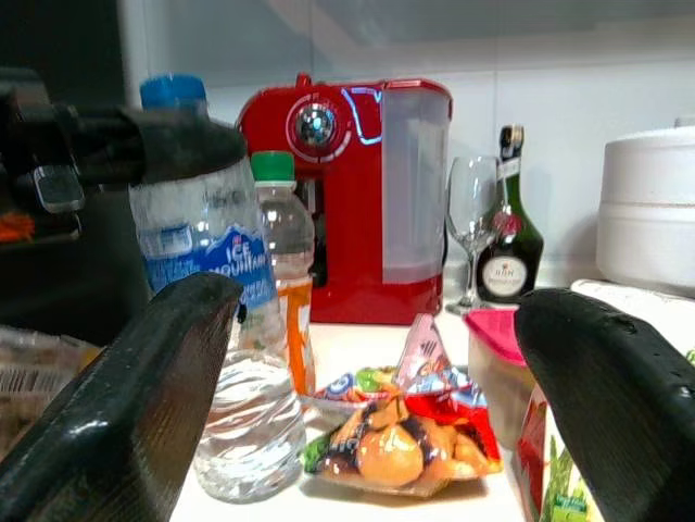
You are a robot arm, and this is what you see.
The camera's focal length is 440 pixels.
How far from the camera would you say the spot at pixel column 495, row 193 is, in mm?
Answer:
From the lens, the spot at pixel column 495, row 193 is about 600 mm away.
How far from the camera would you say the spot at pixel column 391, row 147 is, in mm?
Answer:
From the lens, the spot at pixel column 391, row 147 is about 497 mm away.
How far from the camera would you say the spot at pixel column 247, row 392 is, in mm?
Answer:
From the lens, the spot at pixel column 247, row 392 is about 230 mm away.
